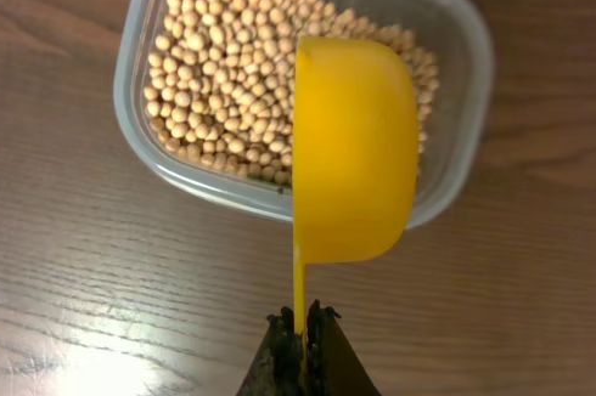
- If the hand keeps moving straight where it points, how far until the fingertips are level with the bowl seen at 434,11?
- Approximately 5.2 inches.
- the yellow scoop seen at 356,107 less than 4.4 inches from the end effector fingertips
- Yes.
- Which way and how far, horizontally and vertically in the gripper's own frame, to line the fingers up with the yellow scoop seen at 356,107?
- To center the yellow scoop seen at 356,107 on the tool axis, the gripper moves 0.6 inches right and 2.1 inches up.
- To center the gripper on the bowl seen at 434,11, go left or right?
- Right, judging by the image.
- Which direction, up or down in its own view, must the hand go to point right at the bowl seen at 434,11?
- Go up to aim at the bowl seen at 434,11.
